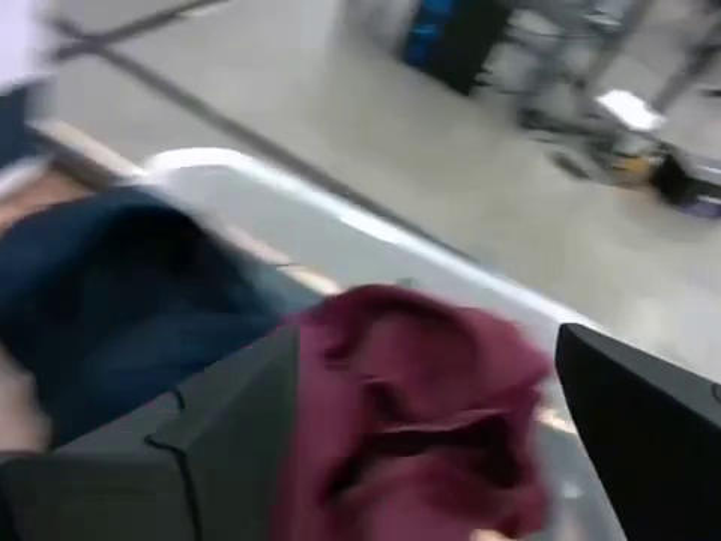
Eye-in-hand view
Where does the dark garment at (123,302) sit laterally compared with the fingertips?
11.1 cm to the left
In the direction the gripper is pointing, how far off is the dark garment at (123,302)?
About 7.0 cm
